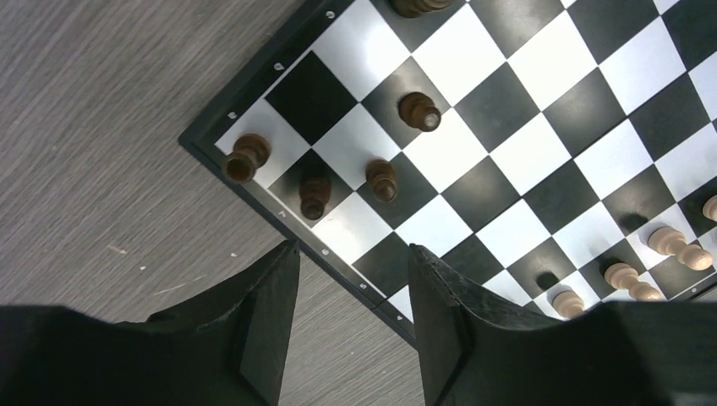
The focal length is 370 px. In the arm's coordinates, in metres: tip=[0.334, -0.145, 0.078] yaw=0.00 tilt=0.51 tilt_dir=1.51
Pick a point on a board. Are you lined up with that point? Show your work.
Board: at (550, 55)
Spot straight below the gripper: (348, 207)
Offset right in the image ≈ 0.094 m
Offset up in the image ≈ 0.075 m
Image right, in the arm's axes = (cos(yaw), sin(yaw)) = (cos(0.00), sin(0.00)) = (1.000, 0.000)
Image up, in the arm's axes = (-sin(yaw), cos(yaw)) = (0.000, 1.000)
Move = offset right × image right + offset up × image up = 0.094 × (1.000, 0.000) + 0.075 × (0.000, 1.000) = (0.094, 0.075) m
New position = tip + move = (0.334, -0.145) + (0.094, 0.075) = (0.428, -0.070) m
Distance to move = √(0.094² + 0.075²) = 0.120 m
Lined up (within 0.02 m)? 0.120 ≥ 0.02, so no
